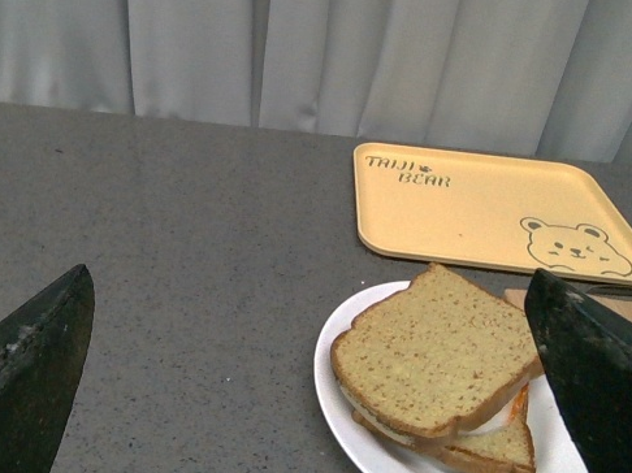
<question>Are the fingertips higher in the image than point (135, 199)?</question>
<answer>No.</answer>
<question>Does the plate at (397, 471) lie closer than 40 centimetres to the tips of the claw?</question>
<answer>Yes.</answer>
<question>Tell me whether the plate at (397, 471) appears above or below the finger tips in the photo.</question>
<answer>Below.</answer>
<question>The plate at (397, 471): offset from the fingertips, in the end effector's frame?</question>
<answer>Right 7.8 centimetres, down 24.7 centimetres, forward 11.2 centimetres.</answer>
